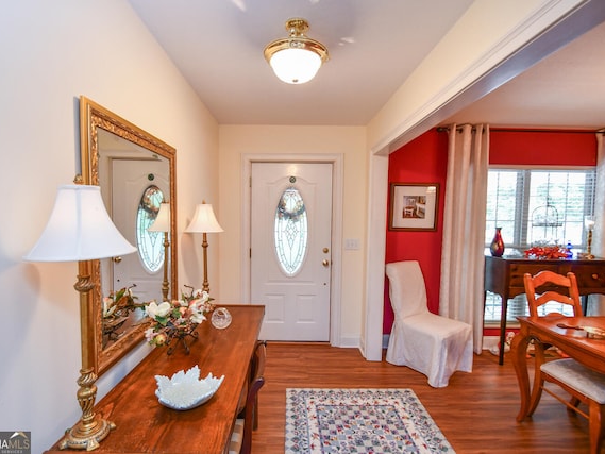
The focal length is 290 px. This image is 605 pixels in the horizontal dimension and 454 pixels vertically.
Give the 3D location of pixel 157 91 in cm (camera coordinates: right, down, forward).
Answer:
(-80, -75, 162)

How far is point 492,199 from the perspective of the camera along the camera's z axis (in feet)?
10.6

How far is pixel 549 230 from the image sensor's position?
3.24 metres

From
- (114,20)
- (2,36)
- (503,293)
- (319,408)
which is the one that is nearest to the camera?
(2,36)

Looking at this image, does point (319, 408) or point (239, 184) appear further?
point (239, 184)

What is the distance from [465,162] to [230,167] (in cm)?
243

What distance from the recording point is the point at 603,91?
221 centimetres

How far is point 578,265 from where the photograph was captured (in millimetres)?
2777

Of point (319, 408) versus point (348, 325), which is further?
point (348, 325)

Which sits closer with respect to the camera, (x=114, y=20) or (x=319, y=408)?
(x=114, y=20)

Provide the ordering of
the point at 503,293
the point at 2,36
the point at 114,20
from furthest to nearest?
the point at 503,293
the point at 114,20
the point at 2,36

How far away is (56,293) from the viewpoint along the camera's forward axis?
36.6 inches

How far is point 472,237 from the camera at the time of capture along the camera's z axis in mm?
3000

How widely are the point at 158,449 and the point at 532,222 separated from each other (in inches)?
153

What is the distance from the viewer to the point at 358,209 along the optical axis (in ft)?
10.4

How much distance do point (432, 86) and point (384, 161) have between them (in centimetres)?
121

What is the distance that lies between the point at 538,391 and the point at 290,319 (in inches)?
86.3

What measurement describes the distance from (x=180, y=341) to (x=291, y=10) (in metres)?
1.73

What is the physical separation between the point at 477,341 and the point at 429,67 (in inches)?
109

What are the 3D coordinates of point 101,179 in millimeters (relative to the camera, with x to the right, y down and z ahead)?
(-781, -187, 1137)

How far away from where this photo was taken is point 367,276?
9.67 feet

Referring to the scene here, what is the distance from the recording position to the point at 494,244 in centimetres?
296

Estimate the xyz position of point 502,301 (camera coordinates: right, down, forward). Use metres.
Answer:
(1.98, 0.74, 2.89)
